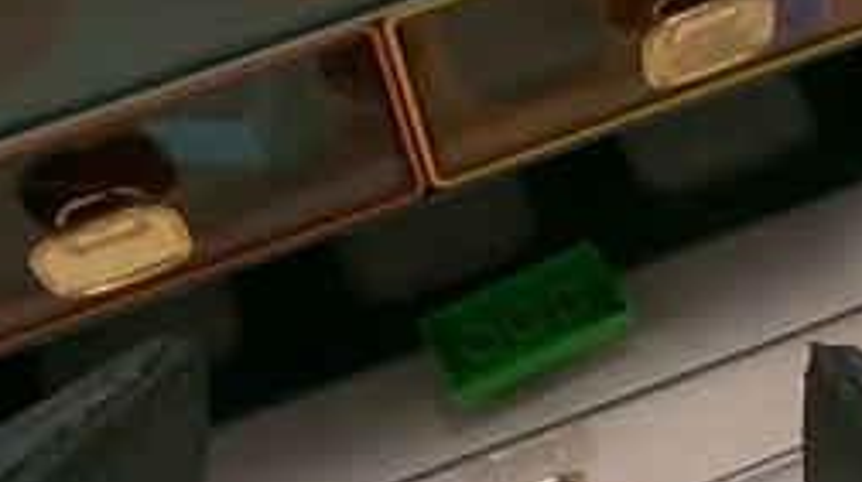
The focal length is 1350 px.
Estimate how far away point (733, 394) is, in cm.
43.3
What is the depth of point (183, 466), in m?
0.143
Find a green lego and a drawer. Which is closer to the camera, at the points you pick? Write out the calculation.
Green lego: pixel (559, 309), depth ≈ 44.1 cm
Drawer: pixel (545, 56), depth ≈ 36.5 cm
Comparison: 36.5 < 44.1
Closer to the camera: drawer
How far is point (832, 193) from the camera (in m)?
0.474
